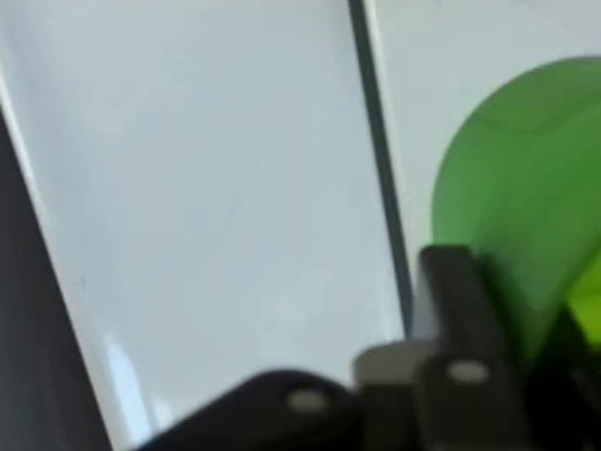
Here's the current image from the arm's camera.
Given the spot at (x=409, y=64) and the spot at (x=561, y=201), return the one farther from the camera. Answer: It would be the spot at (x=409, y=64).
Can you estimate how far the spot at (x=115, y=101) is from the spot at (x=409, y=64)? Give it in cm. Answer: Just about 7.0 centimetres.
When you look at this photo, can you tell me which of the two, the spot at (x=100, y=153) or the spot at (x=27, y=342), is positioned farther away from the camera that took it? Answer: the spot at (x=27, y=342)
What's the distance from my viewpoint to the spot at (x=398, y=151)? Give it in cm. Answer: 28.0 centimetres.
